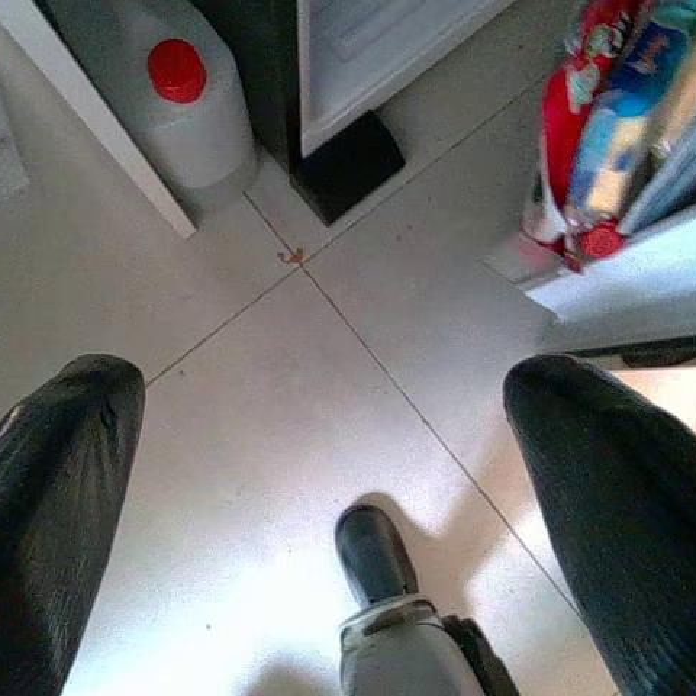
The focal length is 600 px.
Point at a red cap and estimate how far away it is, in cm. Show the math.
Location: (177, 90)
Opposite edges: (148, 71), (206, 71)
Size in the image = 206 - 148 = 58 px
Actual size ≈ 4.4 cm
Distance from the camera = focal length * actual size / size in the image = 600 * 4.4 / 58 = 45.5 cm
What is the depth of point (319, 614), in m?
0.632
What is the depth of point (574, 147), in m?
0.363
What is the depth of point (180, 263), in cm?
67.3
